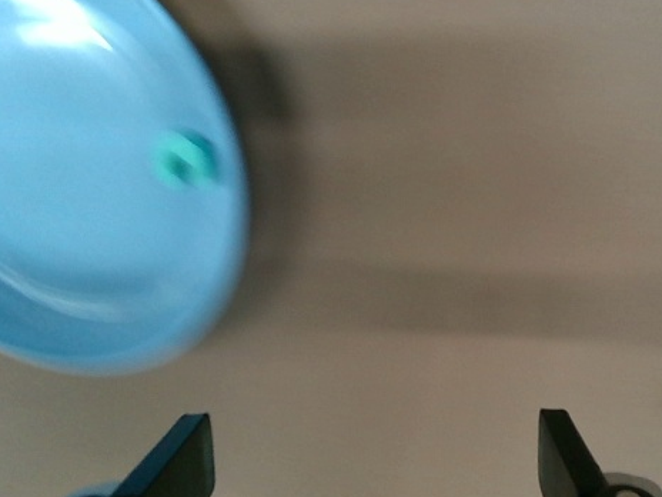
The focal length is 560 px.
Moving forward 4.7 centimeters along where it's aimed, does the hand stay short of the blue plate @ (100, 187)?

Yes

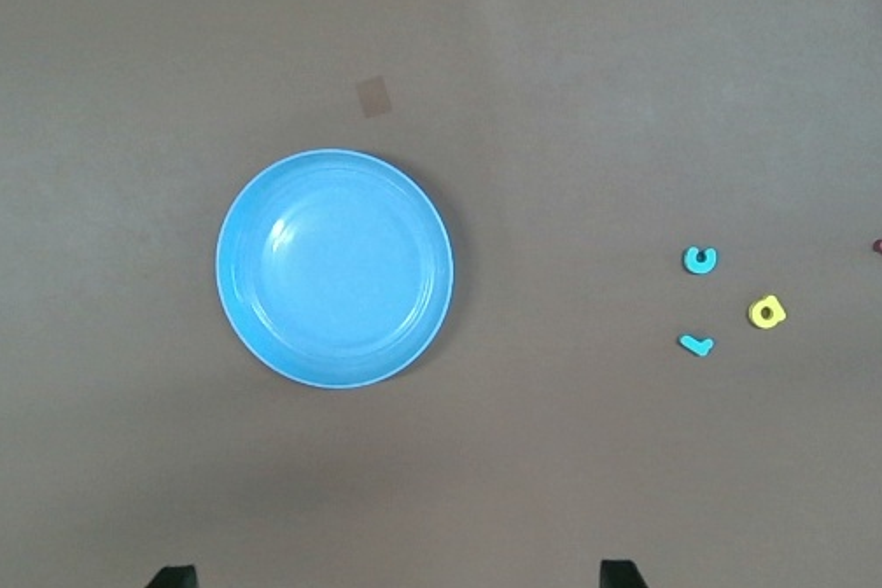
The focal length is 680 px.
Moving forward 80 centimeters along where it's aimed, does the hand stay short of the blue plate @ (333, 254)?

No

